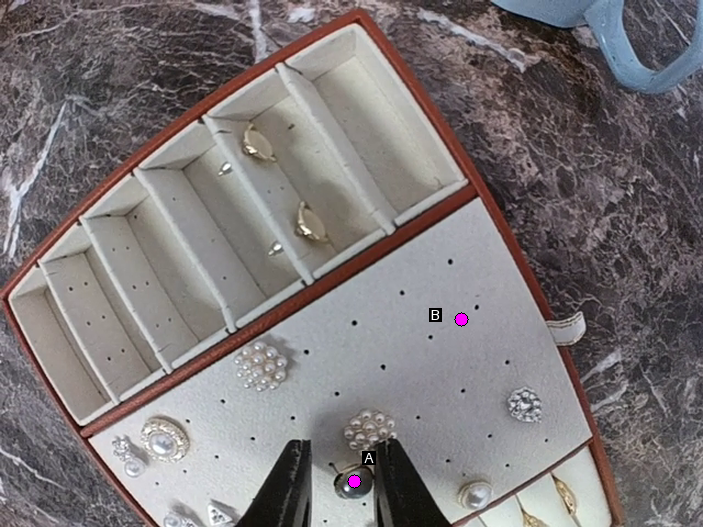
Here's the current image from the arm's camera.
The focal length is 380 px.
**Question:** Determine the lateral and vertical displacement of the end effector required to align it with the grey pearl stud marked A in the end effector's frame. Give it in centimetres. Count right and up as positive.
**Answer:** [+0.3, -0.7]

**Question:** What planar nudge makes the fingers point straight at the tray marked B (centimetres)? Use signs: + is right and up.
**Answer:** [+3.1, +3.4]

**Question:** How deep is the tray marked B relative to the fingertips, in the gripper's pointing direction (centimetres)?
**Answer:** 1.6

